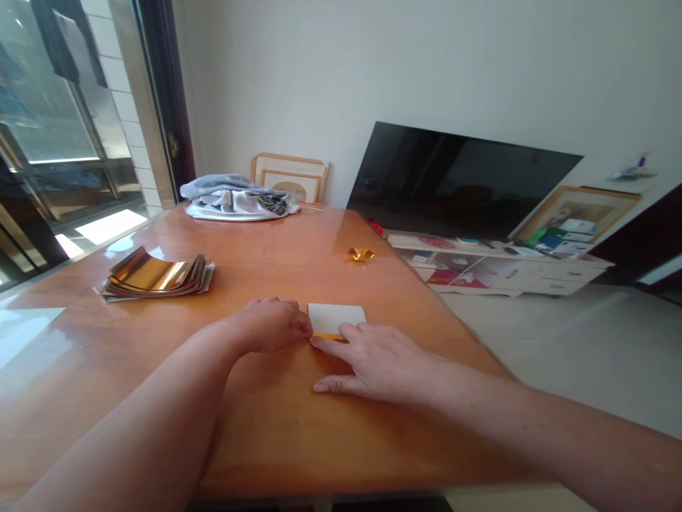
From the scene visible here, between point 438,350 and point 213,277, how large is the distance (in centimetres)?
44.4

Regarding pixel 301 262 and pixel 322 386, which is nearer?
pixel 322 386

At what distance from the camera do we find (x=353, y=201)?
737.8 centimetres

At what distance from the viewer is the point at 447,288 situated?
2.040m

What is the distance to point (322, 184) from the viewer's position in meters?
1.535

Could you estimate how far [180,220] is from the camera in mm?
1229

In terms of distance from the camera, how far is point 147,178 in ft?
3.728

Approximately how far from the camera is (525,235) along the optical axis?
2076 millimetres

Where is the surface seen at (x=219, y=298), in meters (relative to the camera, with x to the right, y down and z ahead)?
(-0.223, 0.103, 0.383)

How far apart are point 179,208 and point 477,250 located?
199.6 centimetres

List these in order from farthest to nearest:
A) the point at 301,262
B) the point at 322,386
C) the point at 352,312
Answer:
the point at 301,262
the point at 352,312
the point at 322,386

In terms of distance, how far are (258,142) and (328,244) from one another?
1211 millimetres

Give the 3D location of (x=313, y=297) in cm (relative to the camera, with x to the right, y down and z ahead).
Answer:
(-5.7, 11.0, 44.4)

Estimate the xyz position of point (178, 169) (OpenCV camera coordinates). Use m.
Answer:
(-0.867, -0.617, 1.115)

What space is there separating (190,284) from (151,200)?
134.4 centimetres

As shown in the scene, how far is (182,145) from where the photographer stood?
3.549 feet

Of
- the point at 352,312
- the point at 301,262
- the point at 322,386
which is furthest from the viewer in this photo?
the point at 301,262

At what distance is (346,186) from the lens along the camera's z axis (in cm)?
144.0

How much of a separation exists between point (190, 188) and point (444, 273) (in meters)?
1.935

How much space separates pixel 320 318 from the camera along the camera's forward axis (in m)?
0.389

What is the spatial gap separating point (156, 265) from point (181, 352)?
0.289 meters

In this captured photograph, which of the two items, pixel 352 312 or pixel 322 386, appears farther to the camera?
pixel 352 312
